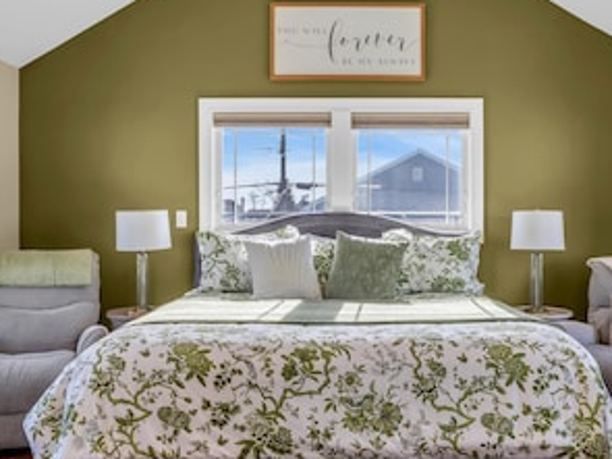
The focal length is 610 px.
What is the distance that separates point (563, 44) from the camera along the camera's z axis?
14.1ft

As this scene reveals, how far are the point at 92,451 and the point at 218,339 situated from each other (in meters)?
0.55

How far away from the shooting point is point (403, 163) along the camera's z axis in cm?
447

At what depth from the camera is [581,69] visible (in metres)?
4.30

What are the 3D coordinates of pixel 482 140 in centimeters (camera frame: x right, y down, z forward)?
(128, -64, 434)

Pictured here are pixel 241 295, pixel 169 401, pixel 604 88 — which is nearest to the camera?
pixel 169 401

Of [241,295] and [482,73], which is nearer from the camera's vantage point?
[241,295]

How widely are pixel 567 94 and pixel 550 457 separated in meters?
2.99

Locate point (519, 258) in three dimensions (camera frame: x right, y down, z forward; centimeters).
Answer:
(156, 21, 435)

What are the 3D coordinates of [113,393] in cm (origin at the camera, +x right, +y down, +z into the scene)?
(-66, 57, 218)

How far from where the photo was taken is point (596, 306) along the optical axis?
3.87 meters

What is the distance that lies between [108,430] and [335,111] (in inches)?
113

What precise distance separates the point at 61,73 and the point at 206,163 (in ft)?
3.95

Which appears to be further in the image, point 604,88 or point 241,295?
point 604,88

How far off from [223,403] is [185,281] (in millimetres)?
2395

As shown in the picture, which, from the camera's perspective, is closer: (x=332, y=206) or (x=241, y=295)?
(x=241, y=295)

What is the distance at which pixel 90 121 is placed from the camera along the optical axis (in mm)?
4513

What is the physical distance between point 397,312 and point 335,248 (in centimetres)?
105

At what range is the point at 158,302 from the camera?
4.48 meters

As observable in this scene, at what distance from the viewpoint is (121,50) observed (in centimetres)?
449

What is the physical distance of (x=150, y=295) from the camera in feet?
14.7

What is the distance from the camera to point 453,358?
85.4 inches

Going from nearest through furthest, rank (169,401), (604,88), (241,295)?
1. (169,401)
2. (241,295)
3. (604,88)
